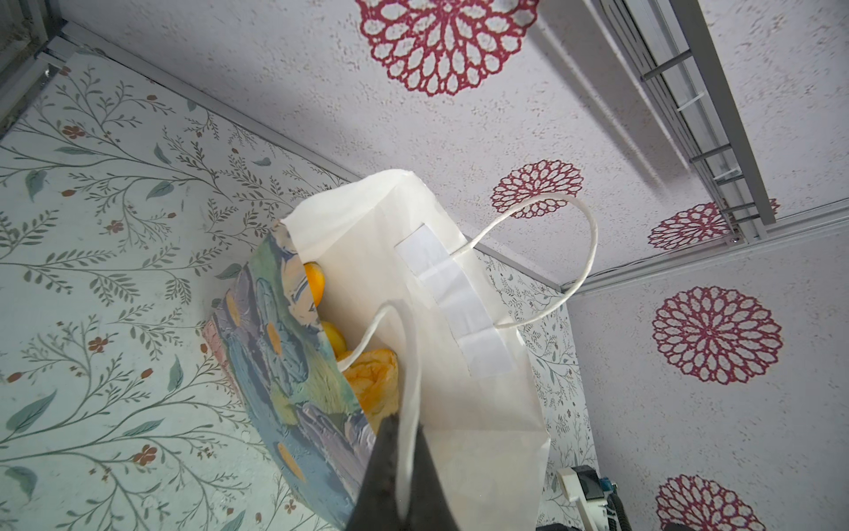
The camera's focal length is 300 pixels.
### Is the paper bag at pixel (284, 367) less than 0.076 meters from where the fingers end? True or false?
False.

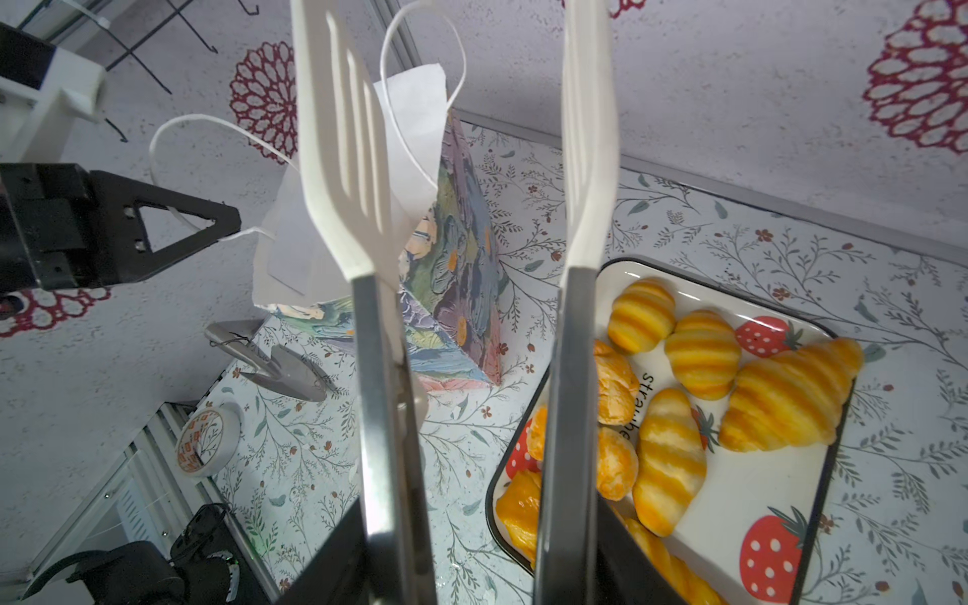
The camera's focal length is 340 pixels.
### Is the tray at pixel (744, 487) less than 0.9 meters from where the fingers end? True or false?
True.

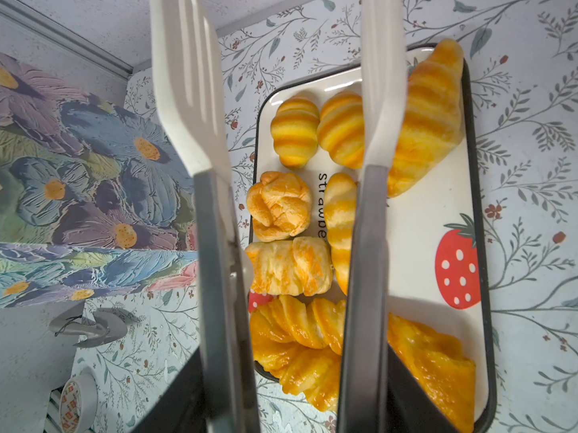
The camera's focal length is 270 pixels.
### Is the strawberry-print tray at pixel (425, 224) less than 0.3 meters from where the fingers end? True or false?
True.

